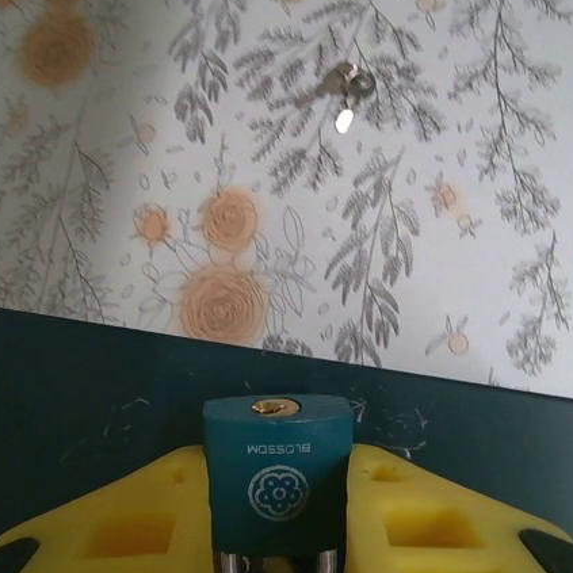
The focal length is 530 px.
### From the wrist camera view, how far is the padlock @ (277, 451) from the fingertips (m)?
0.016 m.

